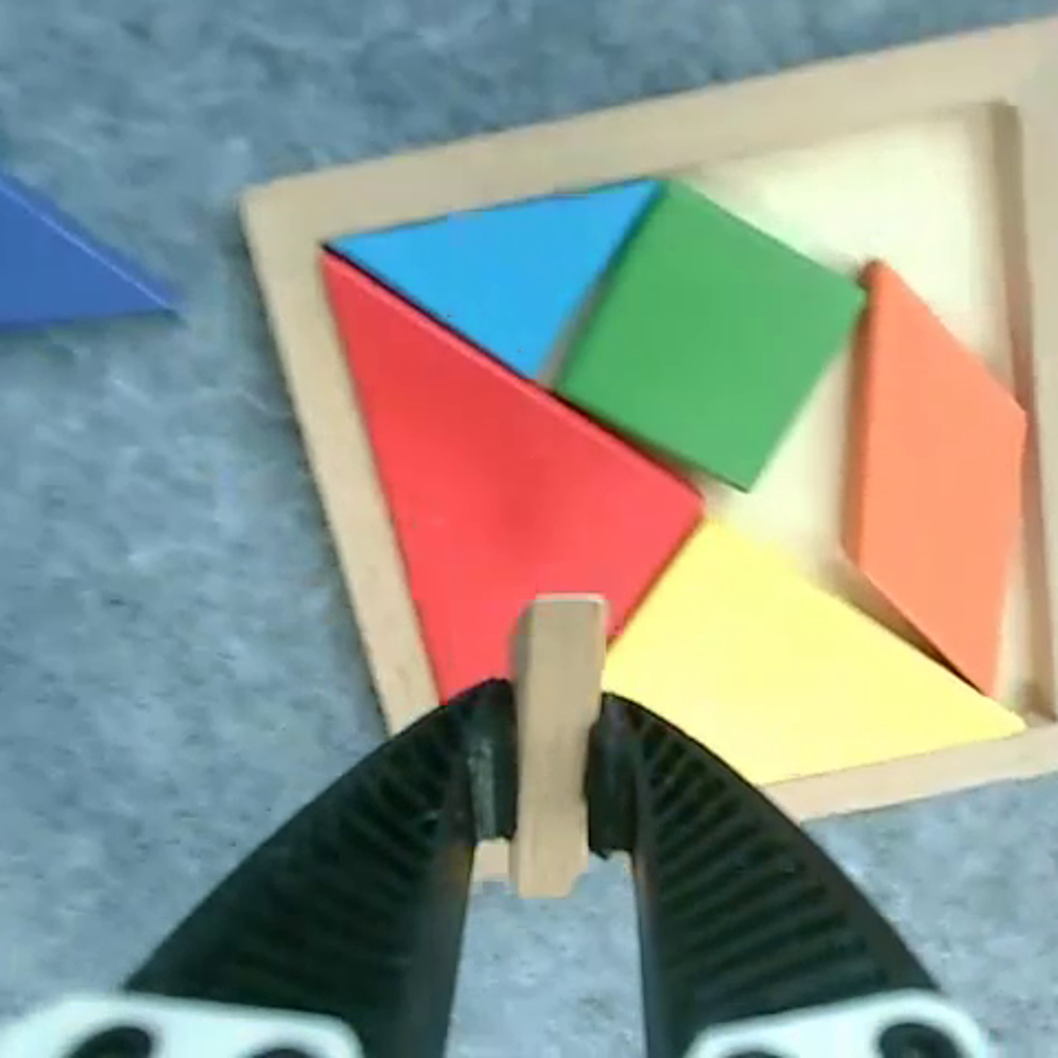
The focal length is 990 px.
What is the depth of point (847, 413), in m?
0.157
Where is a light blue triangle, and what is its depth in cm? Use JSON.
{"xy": [503, 252], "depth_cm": 14.4}
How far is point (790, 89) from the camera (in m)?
0.141
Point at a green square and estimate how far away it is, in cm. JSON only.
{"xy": [710, 331], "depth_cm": 14.8}
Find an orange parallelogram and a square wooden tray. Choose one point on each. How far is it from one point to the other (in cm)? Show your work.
Orange parallelogram: pixel (937, 474), depth ≈ 15.7 cm
Square wooden tray: pixel (655, 146), depth ≈ 14.2 cm
Difference in the image plane ≈ 6.5 cm
Depth difference = 15.7 - 14.2 = 1.5 cm
Straight-line distance = √(difference in the image plane² + depth difference²) = √(6.5² + 1.5²) = 6.7 cm
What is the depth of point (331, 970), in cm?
8.0
